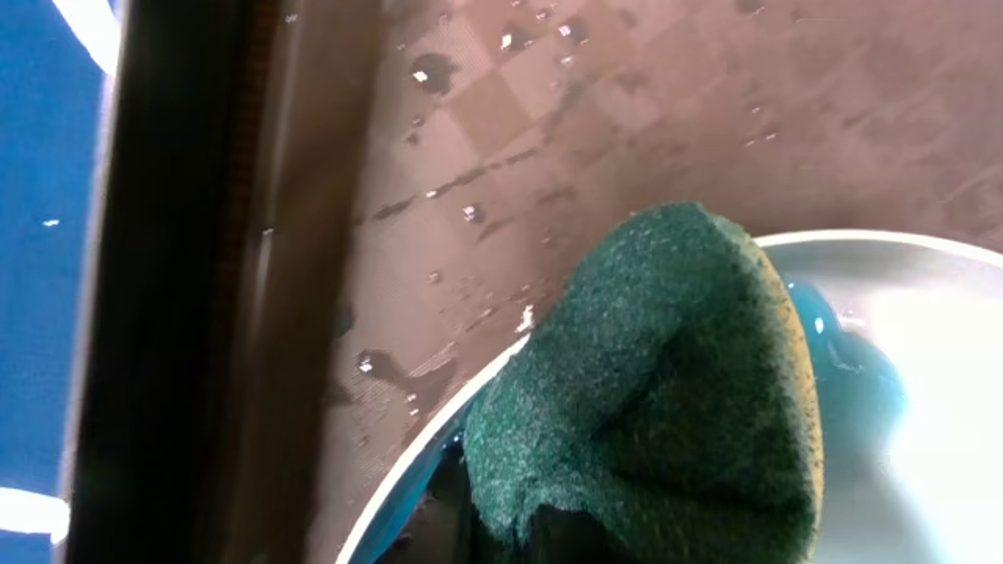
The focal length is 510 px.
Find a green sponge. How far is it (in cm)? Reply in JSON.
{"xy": [643, 423], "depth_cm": 7.6}
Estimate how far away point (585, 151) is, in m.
0.098
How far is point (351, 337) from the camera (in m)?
0.097
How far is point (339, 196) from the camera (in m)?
0.093
